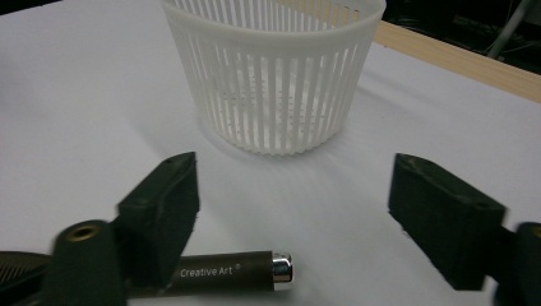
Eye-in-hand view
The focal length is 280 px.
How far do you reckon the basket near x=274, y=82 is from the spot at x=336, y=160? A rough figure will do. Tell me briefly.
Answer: Estimated: 3 in.
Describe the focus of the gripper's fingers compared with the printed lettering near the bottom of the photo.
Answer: The fingers are blurrier than the lettering
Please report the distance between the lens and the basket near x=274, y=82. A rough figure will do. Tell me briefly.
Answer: Its depth is about 6 in.
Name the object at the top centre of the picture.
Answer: A white slatted plastic basket
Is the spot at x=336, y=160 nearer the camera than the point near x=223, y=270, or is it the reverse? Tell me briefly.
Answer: The point near x=223, y=270 is closest.
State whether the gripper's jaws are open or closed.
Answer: The gripper's jaws are open.
